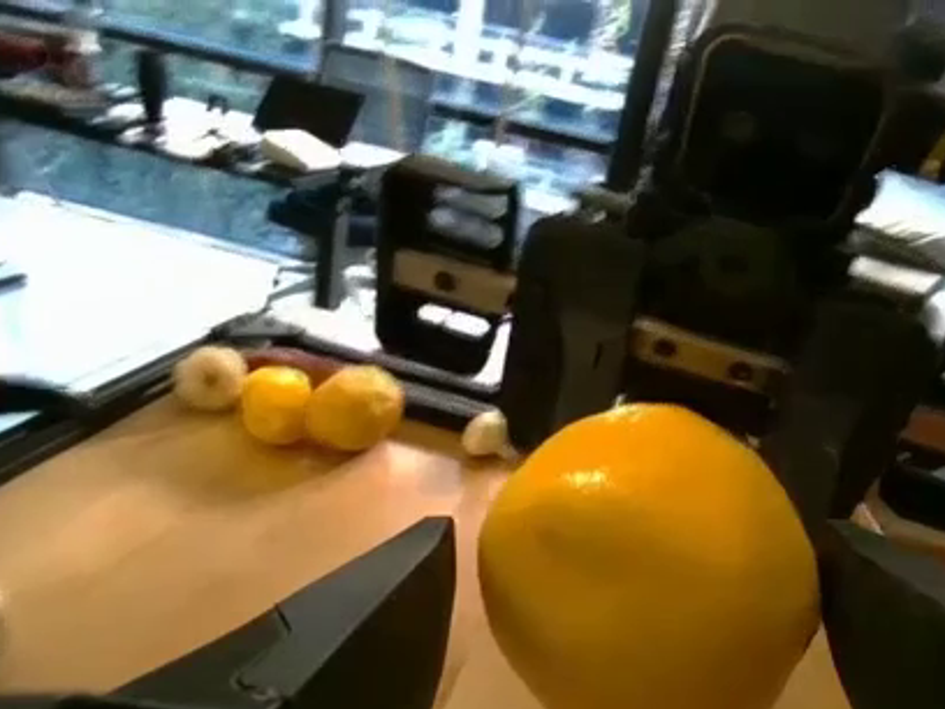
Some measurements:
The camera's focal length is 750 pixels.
The horizontal offset in the image from the tool tip to the yellow lemon at (355,413) is 16.3 centimetres left.
Only counting the approach direction, the yellow lemon at (355,413) is forward of the fingertip plane by 40.2 centimetres.
The distance separating the orange fruit at (647,554) from the fingertips is 1.5 centimetres.
